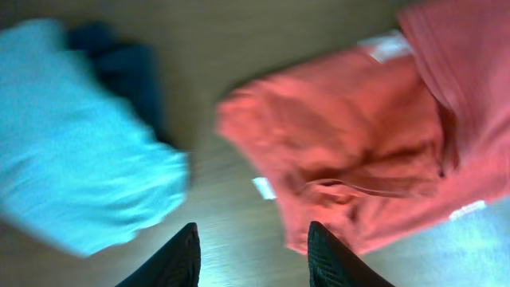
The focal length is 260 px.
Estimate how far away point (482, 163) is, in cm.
29.7
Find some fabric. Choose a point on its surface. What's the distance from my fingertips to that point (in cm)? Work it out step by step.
Where the fingertips would meet: pixel (253, 235), depth ≈ 9.5 cm
Fabric: pixel (331, 123), depth ≈ 31.0 cm
Forward = object depth − fingertip depth = 31.0 − 9.5 = 21.5 cm
Right of the fingertips ≈ 9.2 cm
Down from the fingertips ≈ -5.8 cm
Straight-line distance = √(forward² + right² + down²) = √(21.5² + 9.2² + (-5.8)²) = 24.1 cm
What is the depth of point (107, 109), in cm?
26.8
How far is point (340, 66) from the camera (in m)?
0.300
